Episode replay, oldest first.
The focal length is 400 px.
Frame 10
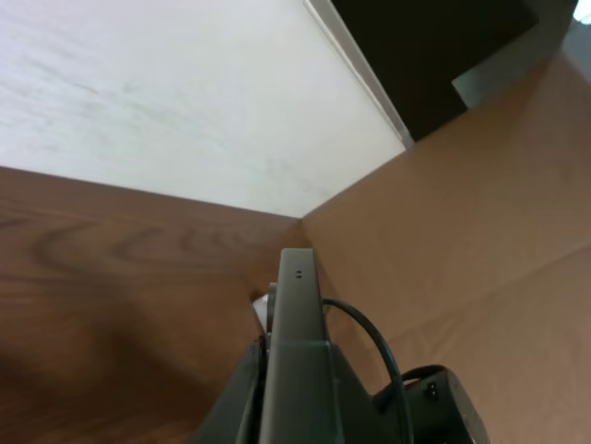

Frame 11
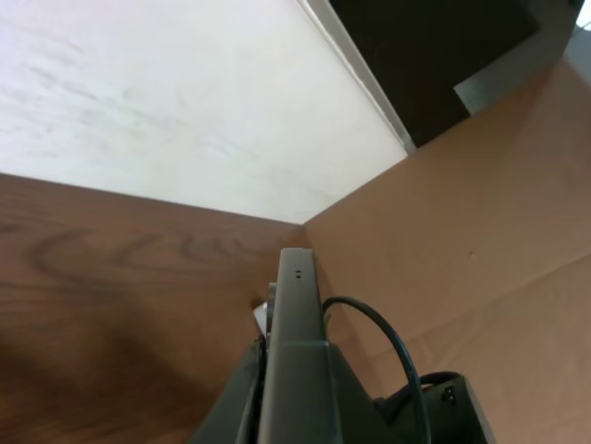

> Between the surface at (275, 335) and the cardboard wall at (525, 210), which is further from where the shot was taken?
As for the cardboard wall at (525, 210) and the surface at (275, 335), the farther away is the cardboard wall at (525, 210).
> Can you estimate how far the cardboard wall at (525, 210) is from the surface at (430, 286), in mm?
The distance separating the surface at (430, 286) and the cardboard wall at (525, 210) is roughly 282 millimeters.
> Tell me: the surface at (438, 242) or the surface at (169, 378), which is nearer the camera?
Out of the surface at (438, 242) and the surface at (169, 378), closest to the camera is the surface at (169, 378).
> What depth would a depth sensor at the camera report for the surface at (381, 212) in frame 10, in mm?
The distance from the camera to the surface at (381, 212) in frame 10 is 1062 millimeters.
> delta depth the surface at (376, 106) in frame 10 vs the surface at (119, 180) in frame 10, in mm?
The distance from the camera to the surface at (376, 106) in frame 10 exceeds that to the surface at (119, 180) in frame 10 by 175 millimeters.
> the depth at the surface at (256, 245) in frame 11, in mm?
The estimated depth of the surface at (256, 245) in frame 11 from the camera is 873 millimeters.
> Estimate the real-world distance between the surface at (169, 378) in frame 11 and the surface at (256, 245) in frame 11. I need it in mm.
From the surface at (169, 378) in frame 11 to the surface at (256, 245) in frame 11 it is 419 millimeters.
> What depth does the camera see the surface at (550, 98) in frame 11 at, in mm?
The surface at (550, 98) in frame 11 appears at a camera distance of 889 millimeters.
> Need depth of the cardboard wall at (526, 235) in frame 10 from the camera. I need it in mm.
The depth of the cardboard wall at (526, 235) in frame 10 is 902 millimeters.
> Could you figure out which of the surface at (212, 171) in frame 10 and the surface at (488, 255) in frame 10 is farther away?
Of the surface at (212, 171) in frame 10 and the surface at (488, 255) in frame 10, the more distant from the viewpoint is the surface at (488, 255) in frame 10.
